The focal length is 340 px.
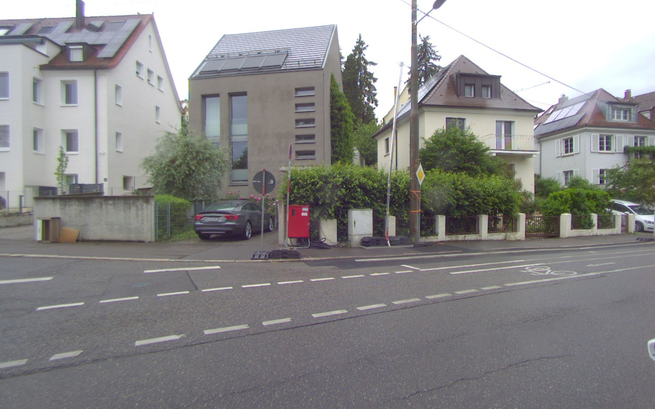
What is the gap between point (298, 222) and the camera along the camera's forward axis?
10746mm

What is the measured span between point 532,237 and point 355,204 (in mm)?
9439

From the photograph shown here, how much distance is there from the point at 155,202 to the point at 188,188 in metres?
3.10

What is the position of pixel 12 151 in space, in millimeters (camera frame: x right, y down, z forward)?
(-18803, -3044, 20750)

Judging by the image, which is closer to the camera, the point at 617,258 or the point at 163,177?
the point at 617,258

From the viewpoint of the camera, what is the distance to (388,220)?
12336 mm

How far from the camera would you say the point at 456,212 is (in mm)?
13699

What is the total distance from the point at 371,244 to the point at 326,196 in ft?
6.95

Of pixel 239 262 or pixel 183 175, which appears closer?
pixel 239 262

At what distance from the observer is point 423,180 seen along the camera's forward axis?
13.3 meters

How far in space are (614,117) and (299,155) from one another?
32.1m

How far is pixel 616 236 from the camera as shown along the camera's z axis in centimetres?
1673

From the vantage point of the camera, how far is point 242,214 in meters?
11.9

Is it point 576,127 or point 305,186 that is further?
point 576,127

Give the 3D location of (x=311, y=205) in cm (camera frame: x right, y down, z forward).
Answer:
(-54, 1, 1150)

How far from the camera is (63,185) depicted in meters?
20.7

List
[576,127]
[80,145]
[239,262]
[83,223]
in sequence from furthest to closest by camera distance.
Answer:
1. [576,127]
2. [80,145]
3. [83,223]
4. [239,262]

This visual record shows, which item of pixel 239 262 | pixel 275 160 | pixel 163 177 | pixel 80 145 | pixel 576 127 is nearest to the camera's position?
pixel 239 262

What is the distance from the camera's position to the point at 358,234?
449 inches

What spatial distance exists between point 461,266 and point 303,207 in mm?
4858

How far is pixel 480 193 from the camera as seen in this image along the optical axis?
47.7ft

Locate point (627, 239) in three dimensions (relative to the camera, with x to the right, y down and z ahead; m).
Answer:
(13.74, 1.53, 15.58)

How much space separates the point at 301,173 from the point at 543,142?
33.3 metres
